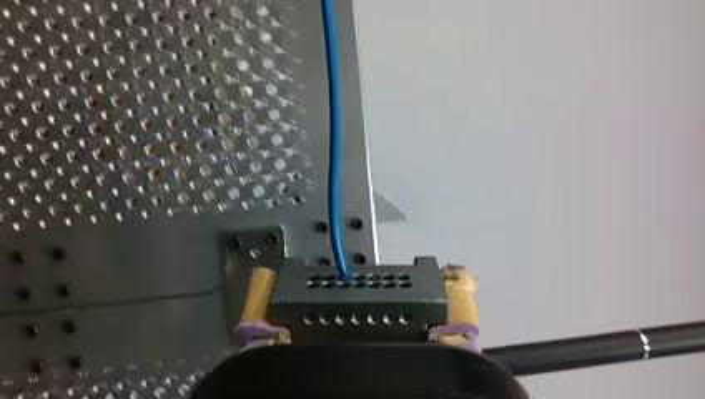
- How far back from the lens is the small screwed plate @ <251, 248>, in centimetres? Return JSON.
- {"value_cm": 41.5}
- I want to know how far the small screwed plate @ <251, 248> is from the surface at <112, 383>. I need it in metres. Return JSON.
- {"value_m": 0.155}
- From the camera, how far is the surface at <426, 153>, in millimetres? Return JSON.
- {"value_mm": 430}
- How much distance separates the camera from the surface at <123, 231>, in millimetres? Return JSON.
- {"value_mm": 406}
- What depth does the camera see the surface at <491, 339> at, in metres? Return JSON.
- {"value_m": 0.454}
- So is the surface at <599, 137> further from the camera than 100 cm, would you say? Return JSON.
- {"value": false}
